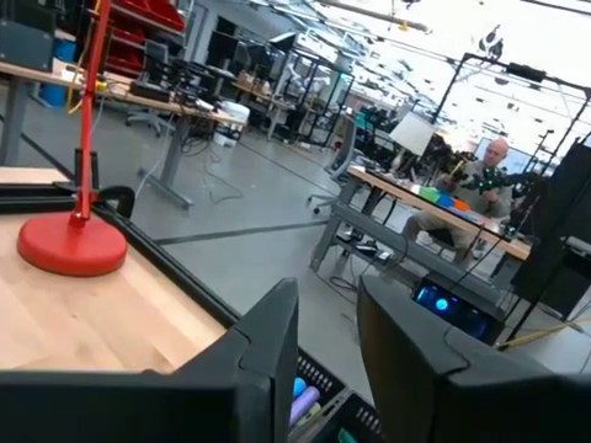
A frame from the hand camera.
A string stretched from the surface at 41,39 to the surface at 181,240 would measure 1.3m.
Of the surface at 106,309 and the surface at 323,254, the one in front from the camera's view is the surface at 106,309.
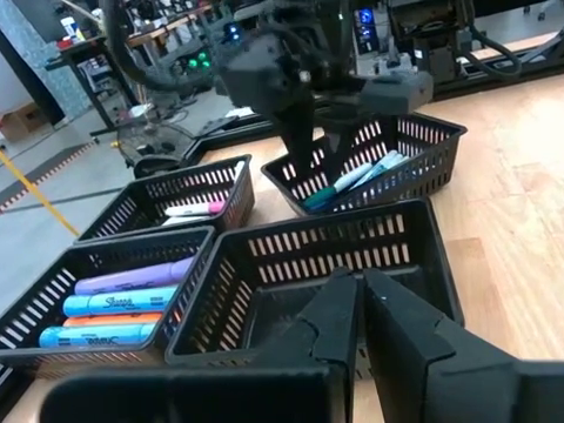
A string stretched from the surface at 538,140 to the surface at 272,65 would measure 0.3m.
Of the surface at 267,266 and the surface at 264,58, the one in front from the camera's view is the surface at 264,58.
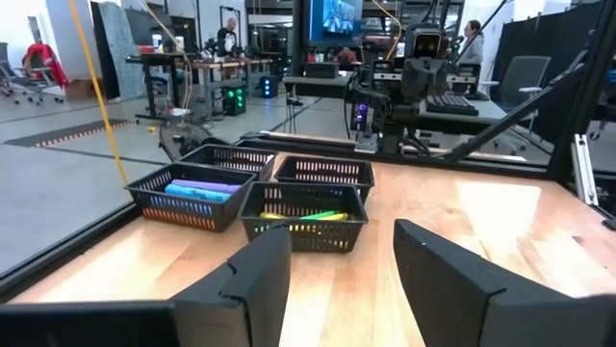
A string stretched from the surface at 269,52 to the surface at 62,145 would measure 3.0m.
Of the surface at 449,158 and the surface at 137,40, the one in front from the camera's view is the surface at 449,158.
